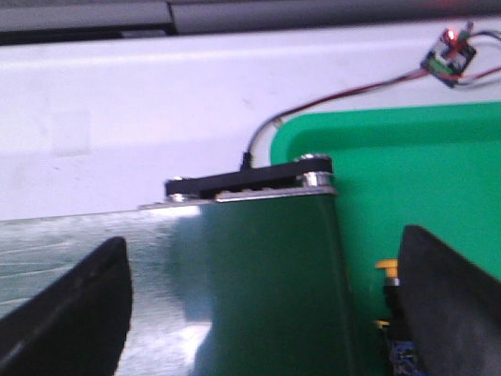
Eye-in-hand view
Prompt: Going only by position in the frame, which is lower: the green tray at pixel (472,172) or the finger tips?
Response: The finger tips.

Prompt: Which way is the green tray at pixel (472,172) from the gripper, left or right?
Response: Right.

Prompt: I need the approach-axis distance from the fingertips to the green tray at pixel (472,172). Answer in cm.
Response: 24.6 cm.

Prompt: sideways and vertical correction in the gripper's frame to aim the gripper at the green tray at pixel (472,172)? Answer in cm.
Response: Right 16.7 cm, then down 8.5 cm.

